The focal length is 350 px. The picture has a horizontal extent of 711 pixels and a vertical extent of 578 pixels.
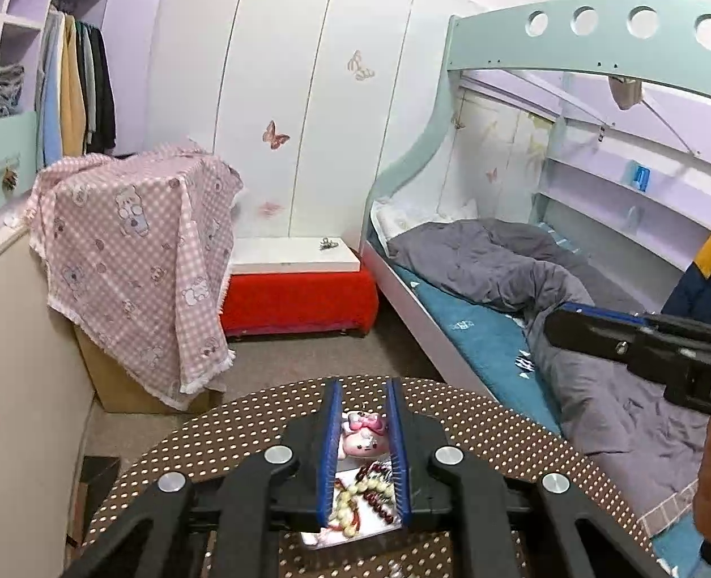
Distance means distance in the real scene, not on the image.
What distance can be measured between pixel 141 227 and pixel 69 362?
523 millimetres

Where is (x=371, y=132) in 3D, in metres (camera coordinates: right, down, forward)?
(0.073, -0.748, 1.562)

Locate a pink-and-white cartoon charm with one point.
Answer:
[362, 441]

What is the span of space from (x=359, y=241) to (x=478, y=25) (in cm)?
126.1

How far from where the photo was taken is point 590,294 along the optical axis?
1.135m

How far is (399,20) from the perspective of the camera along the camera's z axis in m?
1.297

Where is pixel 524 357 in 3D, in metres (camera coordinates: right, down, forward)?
(0.531, 0.214, 0.999)

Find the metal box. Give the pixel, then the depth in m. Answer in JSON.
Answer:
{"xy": [368, 526], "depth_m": 0.251}

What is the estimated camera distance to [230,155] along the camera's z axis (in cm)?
142.0

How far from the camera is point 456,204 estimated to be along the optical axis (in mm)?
1872

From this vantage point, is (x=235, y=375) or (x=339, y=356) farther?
(x=339, y=356)

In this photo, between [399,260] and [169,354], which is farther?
[399,260]

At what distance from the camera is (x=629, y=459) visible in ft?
1.653

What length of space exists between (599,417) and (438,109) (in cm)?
153.4

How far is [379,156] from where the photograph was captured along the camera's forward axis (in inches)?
64.26

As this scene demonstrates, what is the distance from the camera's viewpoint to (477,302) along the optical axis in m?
1.251

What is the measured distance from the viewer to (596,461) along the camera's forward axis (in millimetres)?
546

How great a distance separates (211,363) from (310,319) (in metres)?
0.668

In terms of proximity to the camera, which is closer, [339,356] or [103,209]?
[103,209]
